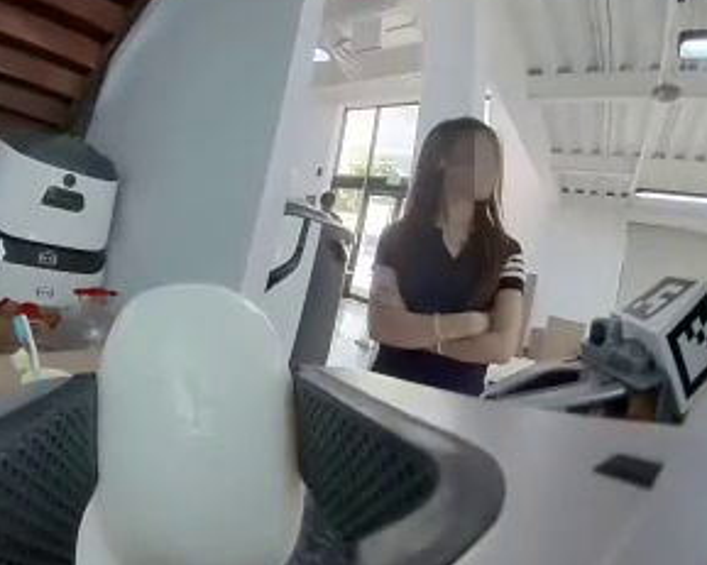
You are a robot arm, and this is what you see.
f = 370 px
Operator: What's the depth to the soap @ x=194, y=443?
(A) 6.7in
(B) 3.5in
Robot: B
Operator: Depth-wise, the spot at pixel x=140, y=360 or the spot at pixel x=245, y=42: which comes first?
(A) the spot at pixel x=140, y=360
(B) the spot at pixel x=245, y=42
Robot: A
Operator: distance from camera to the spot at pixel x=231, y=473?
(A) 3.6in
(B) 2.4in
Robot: A
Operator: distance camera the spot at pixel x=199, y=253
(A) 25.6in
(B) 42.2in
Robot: B
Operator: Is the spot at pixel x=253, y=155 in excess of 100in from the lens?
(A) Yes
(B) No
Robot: B
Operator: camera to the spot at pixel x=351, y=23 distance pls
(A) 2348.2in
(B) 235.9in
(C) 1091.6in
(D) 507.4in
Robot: B
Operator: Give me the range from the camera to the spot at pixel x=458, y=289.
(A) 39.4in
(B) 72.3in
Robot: A
